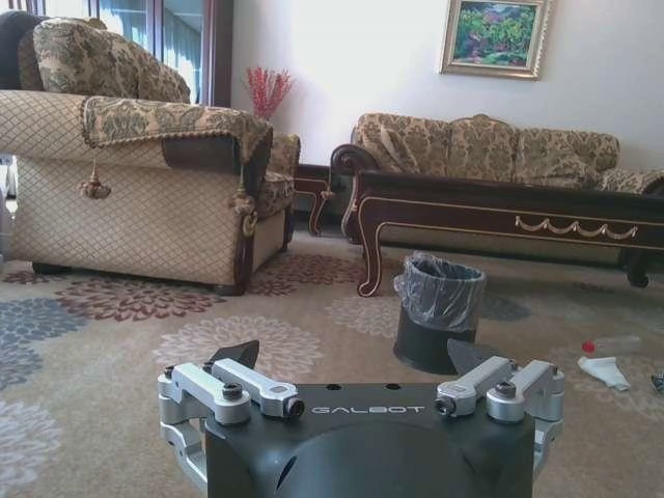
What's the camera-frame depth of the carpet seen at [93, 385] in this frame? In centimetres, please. 89.5 cm.
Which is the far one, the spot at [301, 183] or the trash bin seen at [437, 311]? The spot at [301, 183].
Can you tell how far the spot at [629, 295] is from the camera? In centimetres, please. 210.3 cm.
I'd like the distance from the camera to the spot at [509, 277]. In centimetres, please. 227.3 cm.
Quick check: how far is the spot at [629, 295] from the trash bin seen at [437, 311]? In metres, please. 1.641 m.
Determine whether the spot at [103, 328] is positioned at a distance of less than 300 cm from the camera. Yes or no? Yes.
